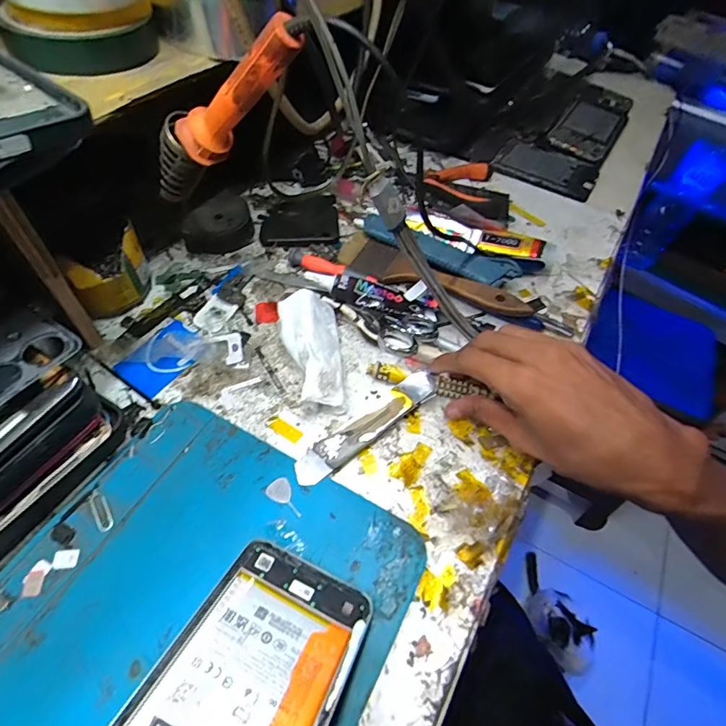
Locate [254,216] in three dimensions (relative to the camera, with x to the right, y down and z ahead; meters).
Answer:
(-0.107, -0.144, 0.436)

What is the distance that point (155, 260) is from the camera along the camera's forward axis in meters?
0.390

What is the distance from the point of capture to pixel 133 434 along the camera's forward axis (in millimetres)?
293

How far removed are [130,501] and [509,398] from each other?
23.1 centimetres

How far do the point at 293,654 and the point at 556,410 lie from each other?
7.02 inches

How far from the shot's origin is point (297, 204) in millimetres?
448

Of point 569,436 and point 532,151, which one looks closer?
point 569,436

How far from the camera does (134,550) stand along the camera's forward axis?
0.253m

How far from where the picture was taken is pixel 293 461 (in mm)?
289

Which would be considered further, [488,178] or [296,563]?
[488,178]

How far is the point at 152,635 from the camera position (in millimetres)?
229

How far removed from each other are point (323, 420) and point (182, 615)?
138 millimetres

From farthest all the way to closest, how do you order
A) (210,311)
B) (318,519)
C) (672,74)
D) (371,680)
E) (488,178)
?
(672,74) > (488,178) > (210,311) > (318,519) > (371,680)

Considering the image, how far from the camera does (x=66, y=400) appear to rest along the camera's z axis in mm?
227

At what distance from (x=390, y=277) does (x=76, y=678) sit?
12.94 inches

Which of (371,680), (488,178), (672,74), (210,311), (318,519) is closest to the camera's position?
(371,680)

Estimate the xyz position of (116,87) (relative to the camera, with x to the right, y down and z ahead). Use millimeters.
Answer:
(-153, -171, 274)

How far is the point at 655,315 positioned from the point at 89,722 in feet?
3.606

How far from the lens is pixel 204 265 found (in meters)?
0.393

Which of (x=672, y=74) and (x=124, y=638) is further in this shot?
(x=672, y=74)

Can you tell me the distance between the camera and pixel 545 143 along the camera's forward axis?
561 millimetres

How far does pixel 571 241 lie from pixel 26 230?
452 mm

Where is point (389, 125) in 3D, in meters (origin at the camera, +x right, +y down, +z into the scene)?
(0.032, -0.285, 0.531)
